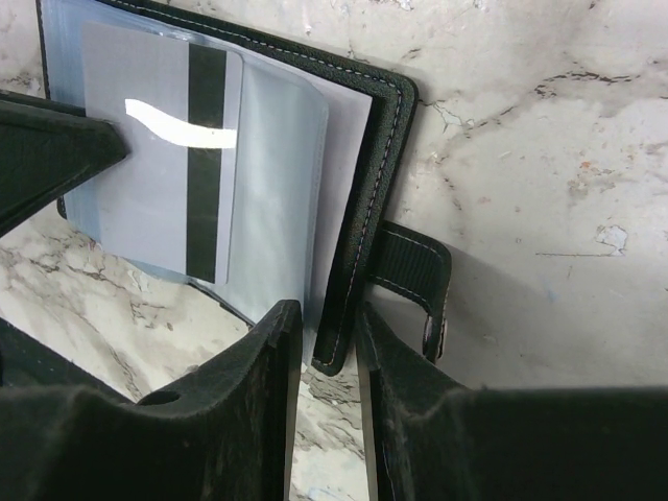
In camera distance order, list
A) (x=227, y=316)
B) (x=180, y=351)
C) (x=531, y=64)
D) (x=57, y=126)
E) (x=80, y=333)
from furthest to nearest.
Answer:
(x=80, y=333)
(x=180, y=351)
(x=227, y=316)
(x=57, y=126)
(x=531, y=64)

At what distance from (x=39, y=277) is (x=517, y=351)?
268 mm

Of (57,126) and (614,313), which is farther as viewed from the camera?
(57,126)

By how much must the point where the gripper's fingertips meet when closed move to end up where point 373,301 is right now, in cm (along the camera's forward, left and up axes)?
(-0.3, -1.5, 0.3)

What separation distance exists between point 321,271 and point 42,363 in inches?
10.62

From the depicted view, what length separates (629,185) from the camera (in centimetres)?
10.0

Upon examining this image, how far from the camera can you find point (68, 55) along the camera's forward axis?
0.535 ft

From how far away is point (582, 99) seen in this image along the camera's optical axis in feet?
0.325

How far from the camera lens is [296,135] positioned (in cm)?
13.6

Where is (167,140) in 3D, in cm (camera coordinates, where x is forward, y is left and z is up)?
(15.5, 5.7, 3.8)

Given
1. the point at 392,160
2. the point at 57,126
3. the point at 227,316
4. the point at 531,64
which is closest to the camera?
the point at 531,64

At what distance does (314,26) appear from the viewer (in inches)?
4.96

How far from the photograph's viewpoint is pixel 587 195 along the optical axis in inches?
4.14

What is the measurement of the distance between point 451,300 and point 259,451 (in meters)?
0.075

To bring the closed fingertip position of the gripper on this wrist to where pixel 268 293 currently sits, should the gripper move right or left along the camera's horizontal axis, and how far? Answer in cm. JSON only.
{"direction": "left", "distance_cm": 2.2}

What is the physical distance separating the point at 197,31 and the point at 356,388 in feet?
0.435

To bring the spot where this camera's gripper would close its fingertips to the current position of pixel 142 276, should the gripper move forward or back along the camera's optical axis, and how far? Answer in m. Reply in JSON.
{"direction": "forward", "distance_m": 0.064}

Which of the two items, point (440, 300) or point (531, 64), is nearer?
point (531, 64)

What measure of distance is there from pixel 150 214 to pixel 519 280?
131mm

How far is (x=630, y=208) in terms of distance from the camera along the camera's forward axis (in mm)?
101

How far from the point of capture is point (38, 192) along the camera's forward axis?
15.2cm

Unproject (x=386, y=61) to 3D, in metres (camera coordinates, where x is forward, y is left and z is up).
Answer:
(0.119, -0.014, 0.050)

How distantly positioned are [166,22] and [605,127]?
13.4 centimetres

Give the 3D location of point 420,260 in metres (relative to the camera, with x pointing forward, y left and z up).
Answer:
(0.131, -0.025, -0.003)

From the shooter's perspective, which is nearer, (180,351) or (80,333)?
(180,351)

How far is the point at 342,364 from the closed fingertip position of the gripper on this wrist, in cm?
2.5

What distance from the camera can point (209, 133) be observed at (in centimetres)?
15.0
